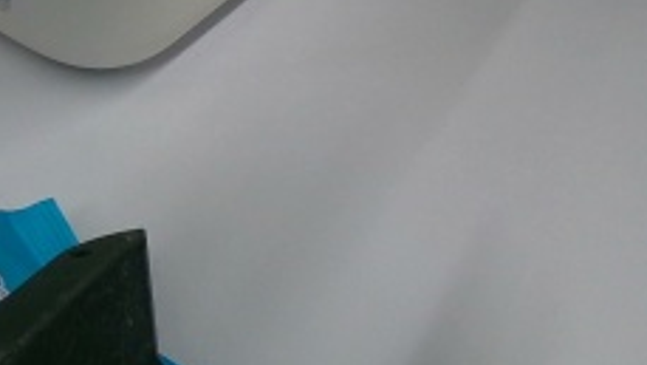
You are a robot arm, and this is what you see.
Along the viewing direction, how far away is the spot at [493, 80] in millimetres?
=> In camera coordinates, the spot at [493, 80] has a depth of 242 mm.
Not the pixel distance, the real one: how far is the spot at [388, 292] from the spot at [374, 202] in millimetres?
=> The 3D distance between the spot at [388, 292] and the spot at [374, 202] comes to 32 mm.
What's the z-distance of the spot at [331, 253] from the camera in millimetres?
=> The depth of the spot at [331, 253] is 191 mm.
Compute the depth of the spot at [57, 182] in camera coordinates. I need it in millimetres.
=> Along the camera's viewing axis, the spot at [57, 182] is 193 mm out.
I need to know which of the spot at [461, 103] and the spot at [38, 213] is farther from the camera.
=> Ranking the spot at [461, 103] and the spot at [38, 213] by depth, the farther comes out as the spot at [461, 103].
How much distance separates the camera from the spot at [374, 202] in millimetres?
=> Measured from the camera, the spot at [374, 202] is 204 mm away.
